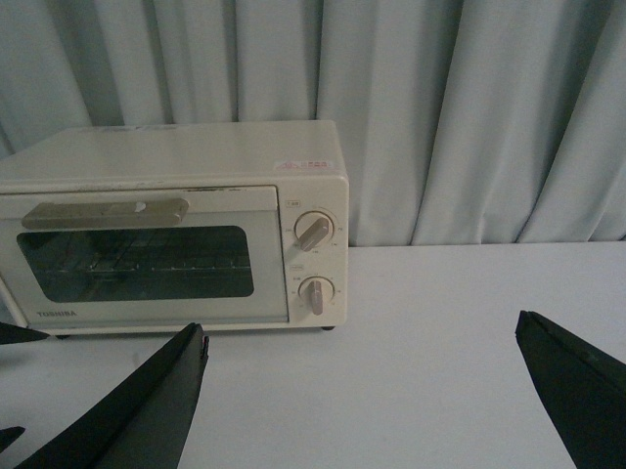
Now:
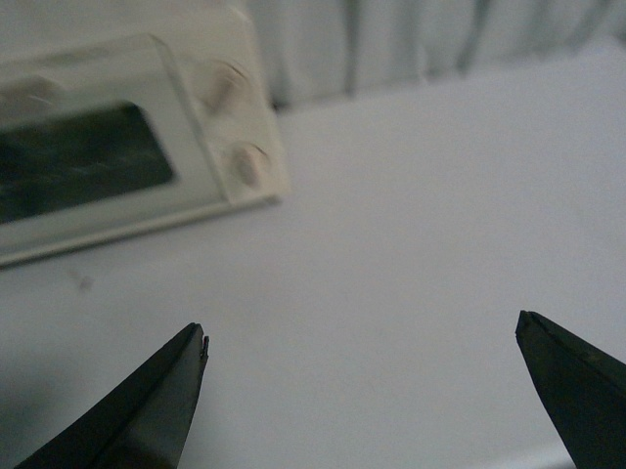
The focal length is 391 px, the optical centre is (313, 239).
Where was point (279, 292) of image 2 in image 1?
[318, 421]
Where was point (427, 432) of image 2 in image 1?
out of view
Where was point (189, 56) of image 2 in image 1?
[295, 202]
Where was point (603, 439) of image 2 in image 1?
on the gripper
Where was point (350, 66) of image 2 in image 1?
[416, 223]
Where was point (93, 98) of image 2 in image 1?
[213, 219]
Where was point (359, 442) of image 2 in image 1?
out of view
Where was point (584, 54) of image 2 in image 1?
out of view
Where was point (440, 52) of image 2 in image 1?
[498, 226]
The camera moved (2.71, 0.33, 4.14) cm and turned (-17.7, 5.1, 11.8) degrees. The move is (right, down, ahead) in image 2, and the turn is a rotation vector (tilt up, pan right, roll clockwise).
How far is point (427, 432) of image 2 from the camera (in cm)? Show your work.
Match in image 1: out of view, so can't triangulate
Depth ≈ 27.1 cm
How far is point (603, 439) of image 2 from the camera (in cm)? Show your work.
Match in image 1: it moves with the camera, so can't triangulate
Depth ≈ 7.4 cm
